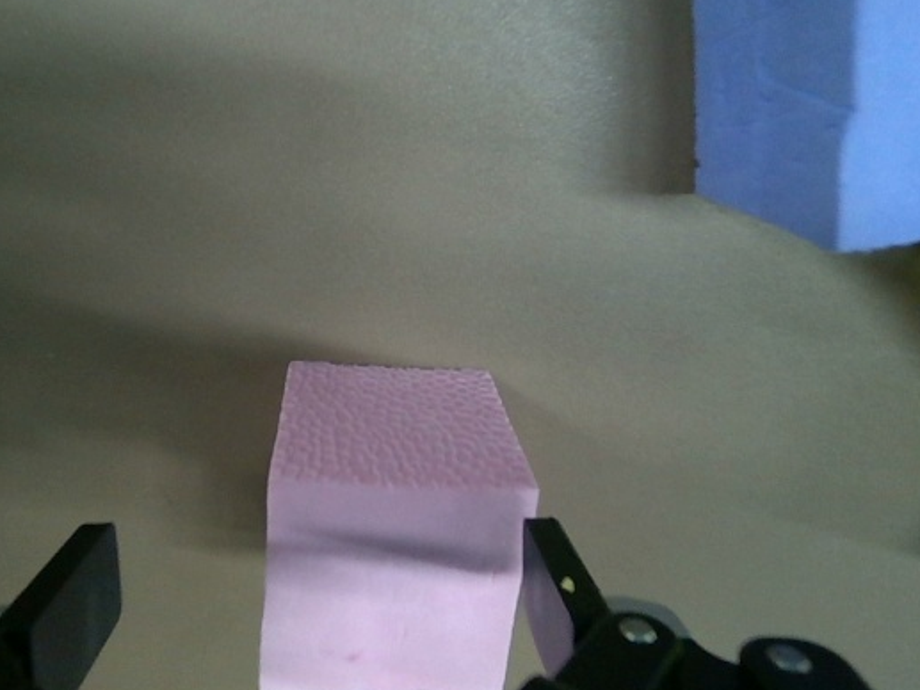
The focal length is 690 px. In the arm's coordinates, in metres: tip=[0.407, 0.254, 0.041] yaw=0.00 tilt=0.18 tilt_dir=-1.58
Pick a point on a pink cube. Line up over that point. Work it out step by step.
Pink cube: at (390, 532)
Going straight down, the gripper lands at: (321, 528)
Error right in the picture ≈ 0.016 m
Error up in the picture ≈ 0.007 m
Picture right, in the arm's axes = (cos(yaw), sin(yaw)) = (cos(0.00), sin(0.00)) = (1.000, 0.000)
Picture up, in the arm's axes = (-sin(yaw), cos(yaw)) = (0.000, 1.000)
Move = error right * picture right + error up * picture up = 0.016 * (1.000, 0.000) + 0.007 * (0.000, 1.000) = (0.016, 0.007) m
New position = tip + move = (0.407, 0.254) + (0.016, 0.007) = (0.423, 0.261) m
Distance to move = sqrt(0.016^2 + 0.007^2) = 0.017 m
Lined up before the move (within 0.02 m)? 0.017 < 0.02, so yes
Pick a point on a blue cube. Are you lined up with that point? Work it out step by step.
Blue cube: at (817, 82)
Going straight down, the gripper lands at: (321, 528)
Error right in the picture ≈ 0.100 m
Error up in the picture ≈ 0.101 m
Picture right, in the arm's axes = (cos(yaw), sin(yaw)) = (cos(0.00), sin(0.00)) = (1.000, 0.000)
Picture up, in the arm's axes = (-sin(yaw), cos(yaw)) = (0.000, 1.000)
Move = error right * picture right + error up * picture up = 0.100 * (1.000, 0.000) + 0.101 * (0.000, 1.000) = (0.100, 0.101) m
New position = tip + move = (0.407, 0.254) + (0.100, 0.101) = (0.507, 0.355) m
Distance to move = sqrt(0.100^2 + 0.101^2) = 0.142 m
Lined up (within 0.02 m)? 0.142 >= 0.02, so no
